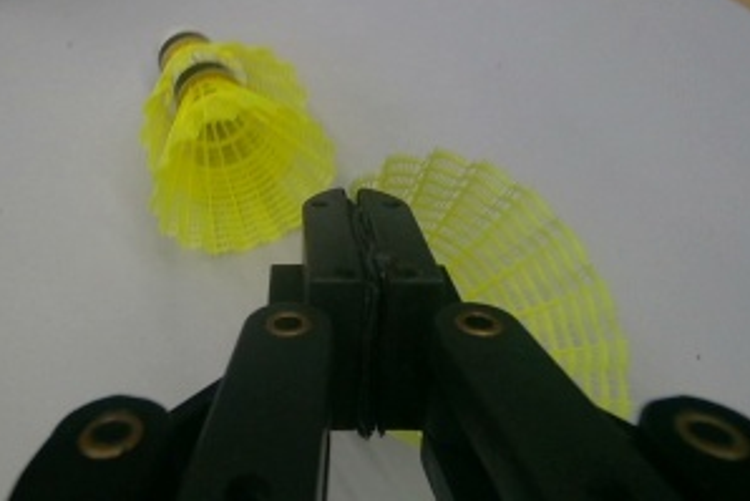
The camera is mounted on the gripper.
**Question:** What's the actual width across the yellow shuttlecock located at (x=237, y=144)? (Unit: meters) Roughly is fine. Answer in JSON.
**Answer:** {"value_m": 0.07}

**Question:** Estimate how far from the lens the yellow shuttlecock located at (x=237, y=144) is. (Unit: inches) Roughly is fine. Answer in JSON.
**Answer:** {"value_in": 9}

